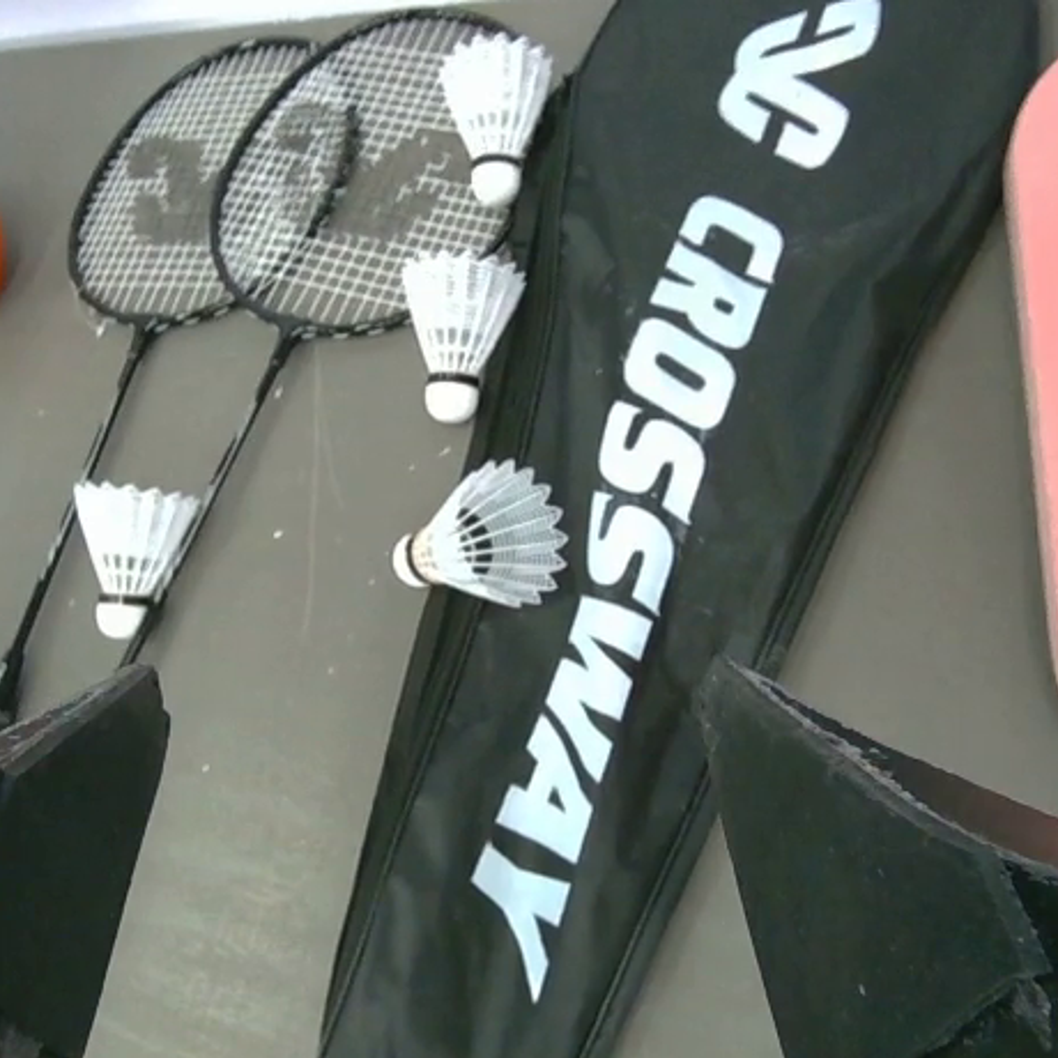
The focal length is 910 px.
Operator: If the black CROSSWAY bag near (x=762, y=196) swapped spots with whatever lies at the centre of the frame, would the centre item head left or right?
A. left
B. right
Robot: B
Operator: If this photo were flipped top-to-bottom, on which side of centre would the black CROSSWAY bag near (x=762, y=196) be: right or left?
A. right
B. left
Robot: A
